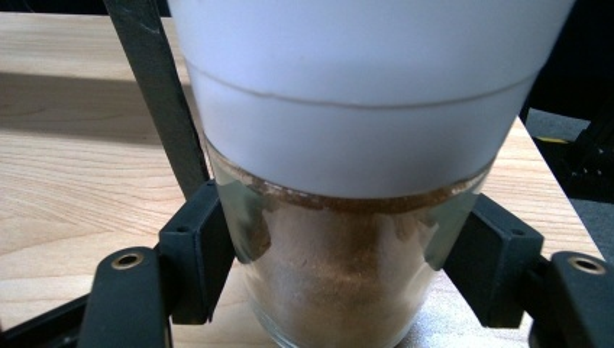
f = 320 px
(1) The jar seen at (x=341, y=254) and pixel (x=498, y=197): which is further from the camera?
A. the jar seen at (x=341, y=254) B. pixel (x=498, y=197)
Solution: B. pixel (x=498, y=197)
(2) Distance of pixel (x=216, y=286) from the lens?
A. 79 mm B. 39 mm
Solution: A. 79 mm
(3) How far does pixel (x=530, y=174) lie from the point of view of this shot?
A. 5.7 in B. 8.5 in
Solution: B. 8.5 in
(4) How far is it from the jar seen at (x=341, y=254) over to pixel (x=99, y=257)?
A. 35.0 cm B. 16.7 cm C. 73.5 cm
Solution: B. 16.7 cm
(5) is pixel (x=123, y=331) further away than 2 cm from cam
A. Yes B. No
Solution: A. Yes
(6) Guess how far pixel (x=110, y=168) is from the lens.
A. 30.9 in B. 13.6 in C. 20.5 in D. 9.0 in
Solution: D. 9.0 in
